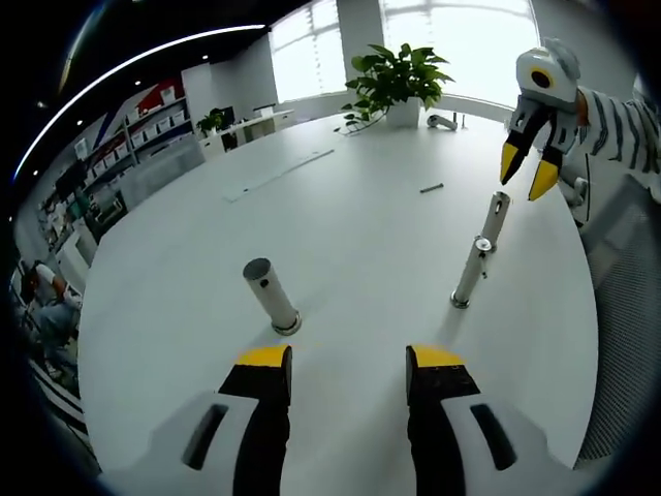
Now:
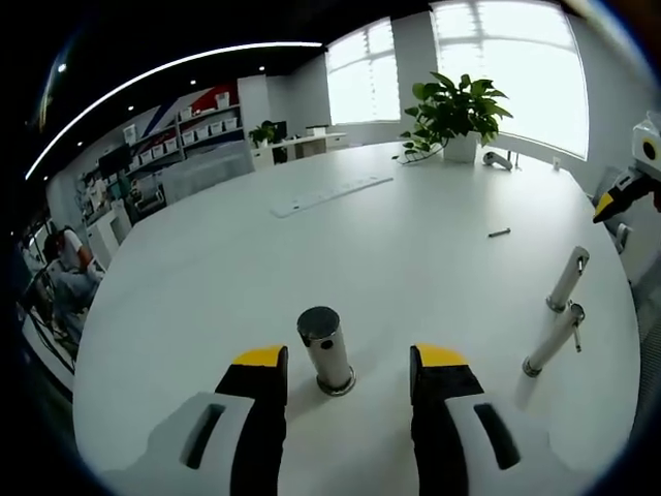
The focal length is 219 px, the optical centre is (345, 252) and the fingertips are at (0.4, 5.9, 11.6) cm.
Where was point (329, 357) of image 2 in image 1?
[270, 295]
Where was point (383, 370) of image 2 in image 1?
[322, 310]
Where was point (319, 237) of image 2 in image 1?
[268, 212]
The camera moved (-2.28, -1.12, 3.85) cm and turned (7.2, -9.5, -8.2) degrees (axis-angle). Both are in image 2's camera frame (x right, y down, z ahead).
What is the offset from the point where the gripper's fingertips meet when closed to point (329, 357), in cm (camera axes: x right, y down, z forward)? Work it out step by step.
Same point in image 1: (270, 295)
Lens distortion: too large to triangulate
Estimated depth ≈ 9.5 cm
Right of the camera ≈ -0.7 cm
Down from the camera ≈ 5.0 cm
From the fingertips = (right, down, depth) − fingertips = (-0.7, 5.0, 9.5) − (0.4, 5.9, 11.6) = (-1.1, -0.9, -2.1) cm
Between the fingers? yes
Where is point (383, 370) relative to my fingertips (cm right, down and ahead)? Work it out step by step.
Same point in image 1: (322, 310)
Lens distortion: too large to triangulate
Estimated depth ≈ 12.9 cm
Right of the camera ≈ 2.5 cm
Down from the camera ≈ 7.9 cm
From the fingertips = (right, down, depth) − fingertips = (2.5, 7.9, 12.9) − (0.4, 5.9, 11.6) = (2.1, 2.0, 1.3) cm
Between the fingers? no
